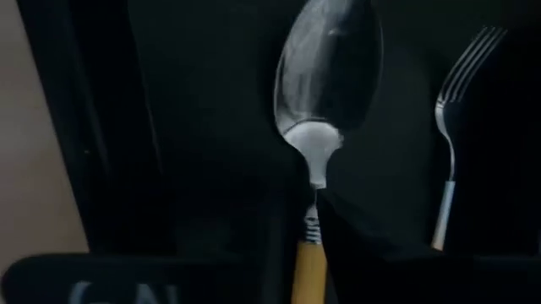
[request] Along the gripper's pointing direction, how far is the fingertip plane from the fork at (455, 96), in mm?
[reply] About 47 mm
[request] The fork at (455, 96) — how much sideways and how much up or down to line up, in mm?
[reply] Right by 85 mm, then up by 35 mm
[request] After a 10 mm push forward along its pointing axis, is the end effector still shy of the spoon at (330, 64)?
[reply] Yes
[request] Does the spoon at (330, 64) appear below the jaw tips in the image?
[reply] No
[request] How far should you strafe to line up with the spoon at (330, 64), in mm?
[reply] Right by 14 mm
